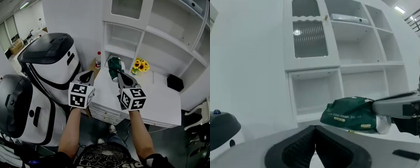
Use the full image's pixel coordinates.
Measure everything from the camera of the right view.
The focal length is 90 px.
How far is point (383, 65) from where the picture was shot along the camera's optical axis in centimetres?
55.0

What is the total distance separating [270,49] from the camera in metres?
0.677

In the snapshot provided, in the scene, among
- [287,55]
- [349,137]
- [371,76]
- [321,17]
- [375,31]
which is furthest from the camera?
[371,76]

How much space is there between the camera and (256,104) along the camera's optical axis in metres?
0.625

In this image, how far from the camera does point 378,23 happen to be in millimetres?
744

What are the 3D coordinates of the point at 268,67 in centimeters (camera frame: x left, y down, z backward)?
(37.6, -13.1, -66.4)

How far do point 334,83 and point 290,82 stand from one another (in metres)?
0.274

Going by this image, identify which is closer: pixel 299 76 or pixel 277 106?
pixel 299 76

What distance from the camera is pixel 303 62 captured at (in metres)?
0.435

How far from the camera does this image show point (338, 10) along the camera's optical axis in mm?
696

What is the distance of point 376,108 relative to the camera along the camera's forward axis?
0.470 ft

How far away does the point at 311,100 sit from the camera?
0.676 metres

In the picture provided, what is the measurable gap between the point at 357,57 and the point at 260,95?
36.61 inches

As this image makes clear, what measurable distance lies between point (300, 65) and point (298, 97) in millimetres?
311

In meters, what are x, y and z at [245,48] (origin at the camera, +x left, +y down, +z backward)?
(0.637, -0.323, -0.650)

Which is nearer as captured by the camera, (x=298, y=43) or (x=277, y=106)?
(x=298, y=43)

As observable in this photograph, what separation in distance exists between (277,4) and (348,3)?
760mm
